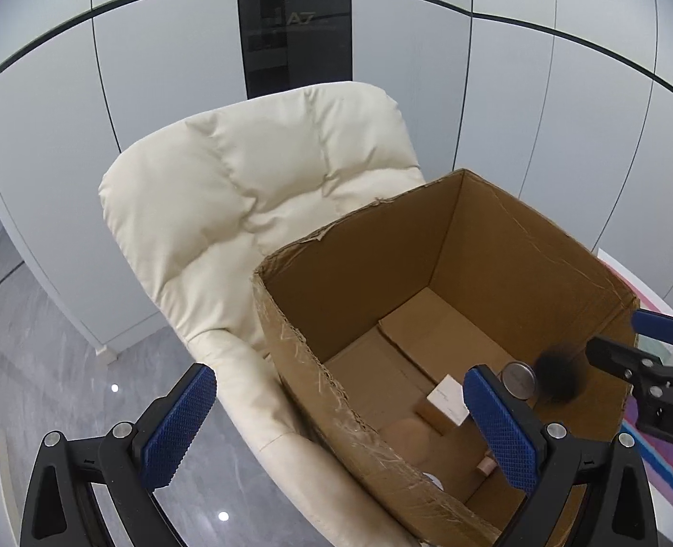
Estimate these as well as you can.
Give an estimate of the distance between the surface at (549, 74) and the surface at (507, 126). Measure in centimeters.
36.7
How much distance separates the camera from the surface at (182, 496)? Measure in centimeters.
57.5
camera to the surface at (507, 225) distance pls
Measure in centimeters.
31.8
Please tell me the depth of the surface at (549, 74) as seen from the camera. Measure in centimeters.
79.3
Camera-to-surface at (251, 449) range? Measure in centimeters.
22.3
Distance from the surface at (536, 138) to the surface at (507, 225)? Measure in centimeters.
114.8
